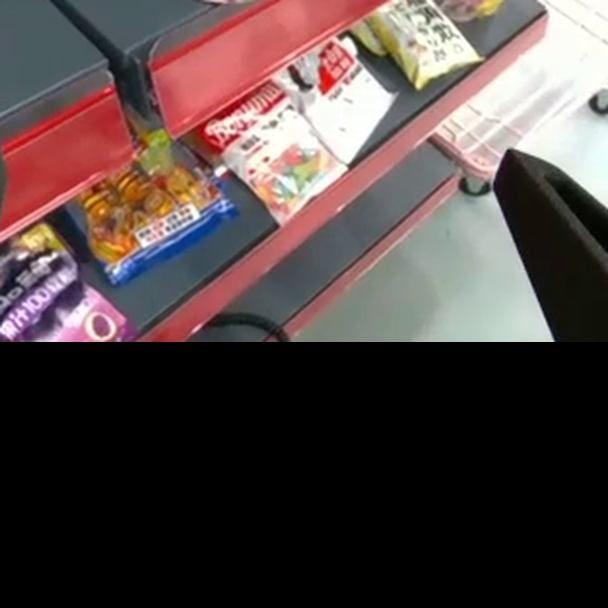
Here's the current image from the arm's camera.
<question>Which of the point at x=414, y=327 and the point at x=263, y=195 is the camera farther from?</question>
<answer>point at x=414, y=327</answer>
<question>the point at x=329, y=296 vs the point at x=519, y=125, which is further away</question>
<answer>point at x=519, y=125</answer>
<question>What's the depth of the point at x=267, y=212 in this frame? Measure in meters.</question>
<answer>0.75</answer>
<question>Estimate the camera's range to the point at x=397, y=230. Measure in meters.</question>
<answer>1.33</answer>
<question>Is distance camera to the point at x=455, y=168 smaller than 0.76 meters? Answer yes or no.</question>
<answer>no</answer>
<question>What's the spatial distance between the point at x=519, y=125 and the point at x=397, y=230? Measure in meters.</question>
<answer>0.42</answer>
